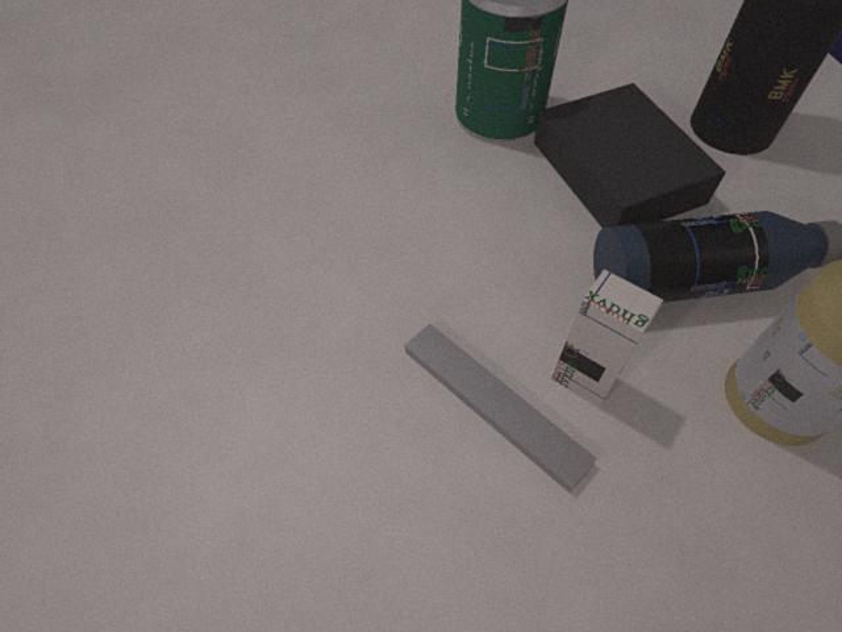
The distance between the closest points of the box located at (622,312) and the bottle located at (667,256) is 0.035 meters.
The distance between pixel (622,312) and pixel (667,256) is 0.089 meters.
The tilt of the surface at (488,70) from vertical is 0 degrees.
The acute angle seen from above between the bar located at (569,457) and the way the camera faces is 46 degrees.
